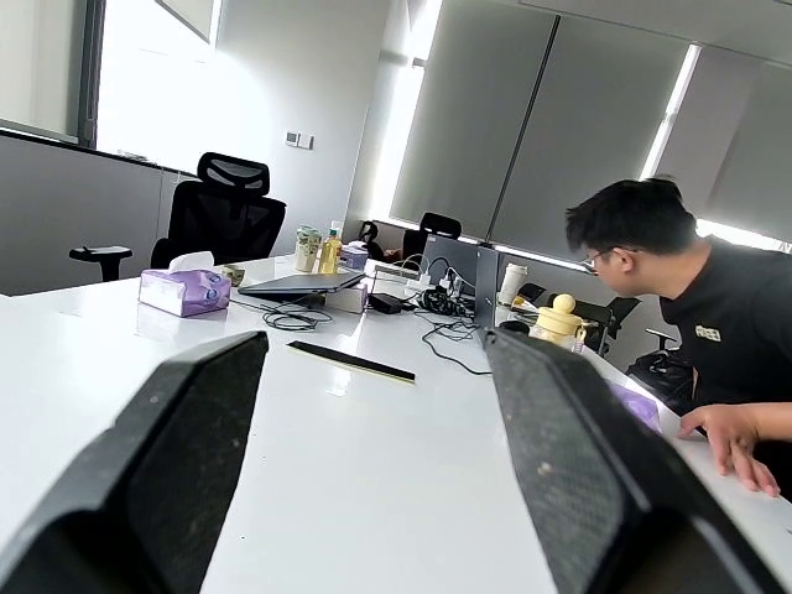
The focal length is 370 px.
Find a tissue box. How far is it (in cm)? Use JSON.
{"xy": [185, 295], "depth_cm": 62.4}
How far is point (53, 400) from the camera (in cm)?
35.6
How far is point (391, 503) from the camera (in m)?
0.336
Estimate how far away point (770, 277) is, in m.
0.631
